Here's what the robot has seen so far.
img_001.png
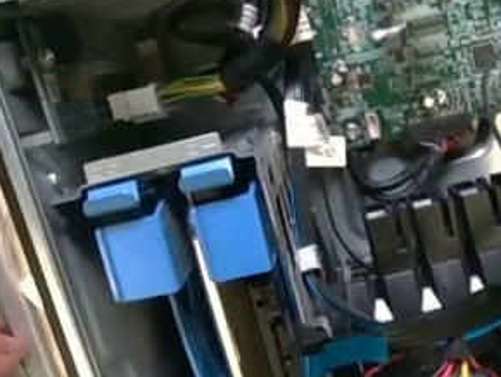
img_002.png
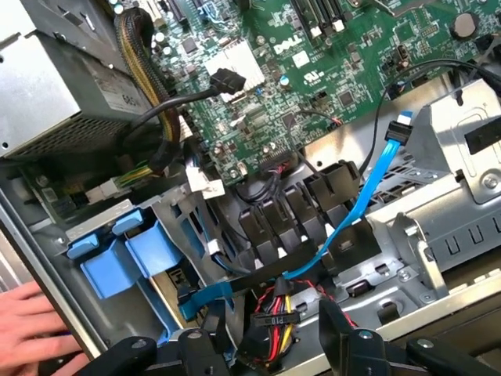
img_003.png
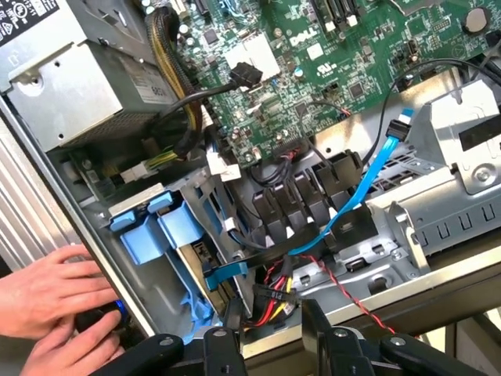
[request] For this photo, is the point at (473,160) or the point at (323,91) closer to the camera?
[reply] the point at (473,160)
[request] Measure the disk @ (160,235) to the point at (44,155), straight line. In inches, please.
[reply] roughly 3.7 in
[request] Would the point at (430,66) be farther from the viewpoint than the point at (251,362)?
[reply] yes
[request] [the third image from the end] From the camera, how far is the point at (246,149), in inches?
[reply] roughly 9.0 in
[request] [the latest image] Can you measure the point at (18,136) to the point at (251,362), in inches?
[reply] roughly 8.7 in
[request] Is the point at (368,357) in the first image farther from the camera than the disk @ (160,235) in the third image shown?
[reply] no
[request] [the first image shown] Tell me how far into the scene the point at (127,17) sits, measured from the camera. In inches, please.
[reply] roughly 11.4 in
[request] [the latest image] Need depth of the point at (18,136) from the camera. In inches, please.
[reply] roughly 7.6 in
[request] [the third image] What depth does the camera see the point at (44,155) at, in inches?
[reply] roughly 7.9 in
